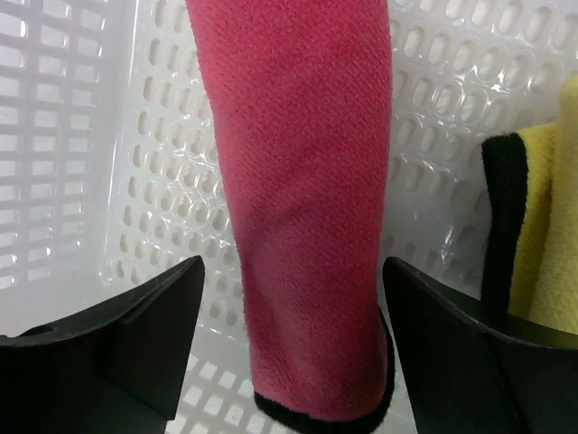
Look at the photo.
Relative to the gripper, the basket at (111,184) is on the left.
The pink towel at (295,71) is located 3.1 in from the end effector's fingertips.
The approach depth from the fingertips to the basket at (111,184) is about 1.7 in.
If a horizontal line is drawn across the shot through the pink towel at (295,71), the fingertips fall below it.
